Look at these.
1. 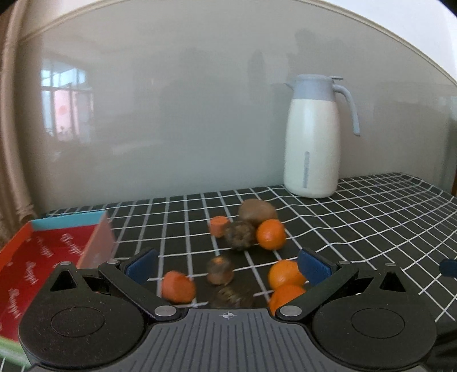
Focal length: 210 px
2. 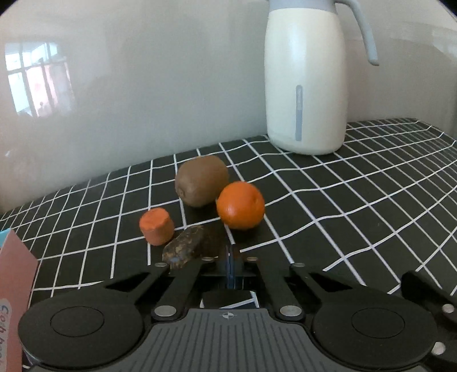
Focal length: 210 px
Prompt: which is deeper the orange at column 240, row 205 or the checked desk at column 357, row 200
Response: The checked desk.

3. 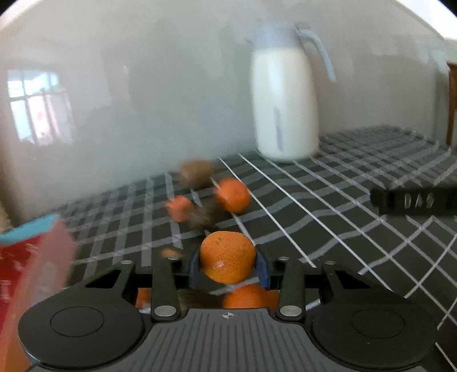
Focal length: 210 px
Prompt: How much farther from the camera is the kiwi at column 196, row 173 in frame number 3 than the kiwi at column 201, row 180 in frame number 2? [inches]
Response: 5.2 in.

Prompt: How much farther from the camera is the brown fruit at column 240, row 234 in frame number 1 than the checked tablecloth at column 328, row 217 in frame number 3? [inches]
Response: 2.1 in.

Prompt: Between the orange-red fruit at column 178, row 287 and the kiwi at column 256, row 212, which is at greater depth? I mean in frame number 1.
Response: The kiwi.

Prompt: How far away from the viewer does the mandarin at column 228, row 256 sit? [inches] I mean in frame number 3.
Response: 4.8 in.

